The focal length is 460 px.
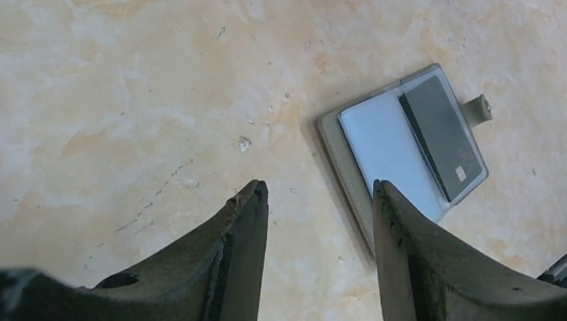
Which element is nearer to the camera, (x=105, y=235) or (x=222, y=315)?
(x=222, y=315)

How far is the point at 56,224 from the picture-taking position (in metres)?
0.197

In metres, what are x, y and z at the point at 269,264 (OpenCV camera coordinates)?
(-0.007, 0.054, 0.249)

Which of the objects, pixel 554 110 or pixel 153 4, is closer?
pixel 153 4

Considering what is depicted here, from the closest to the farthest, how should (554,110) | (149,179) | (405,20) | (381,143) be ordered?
(149,179), (381,143), (405,20), (554,110)

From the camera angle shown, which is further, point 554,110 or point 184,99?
point 554,110

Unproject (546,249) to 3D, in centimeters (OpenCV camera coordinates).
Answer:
(24.3, 8.3, 41.5)

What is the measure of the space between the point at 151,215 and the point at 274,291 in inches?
3.01

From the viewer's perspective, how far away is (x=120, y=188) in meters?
0.214

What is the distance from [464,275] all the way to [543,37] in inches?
21.41

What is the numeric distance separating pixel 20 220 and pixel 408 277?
0.163m

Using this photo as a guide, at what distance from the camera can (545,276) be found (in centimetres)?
40.5

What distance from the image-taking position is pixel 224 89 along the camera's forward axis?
25.4 centimetres

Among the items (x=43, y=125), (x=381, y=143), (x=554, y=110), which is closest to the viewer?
(x=43, y=125)

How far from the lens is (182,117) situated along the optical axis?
23.8cm

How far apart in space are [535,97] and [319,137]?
306 millimetres

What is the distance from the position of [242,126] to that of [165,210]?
6.3 cm

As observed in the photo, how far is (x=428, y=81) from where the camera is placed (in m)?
0.344

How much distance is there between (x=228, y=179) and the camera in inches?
9.67

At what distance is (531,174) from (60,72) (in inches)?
15.89

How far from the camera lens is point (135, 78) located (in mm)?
228

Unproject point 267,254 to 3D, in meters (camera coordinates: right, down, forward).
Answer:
(-0.008, 0.050, 0.250)

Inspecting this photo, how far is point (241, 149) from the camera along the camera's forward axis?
254 mm
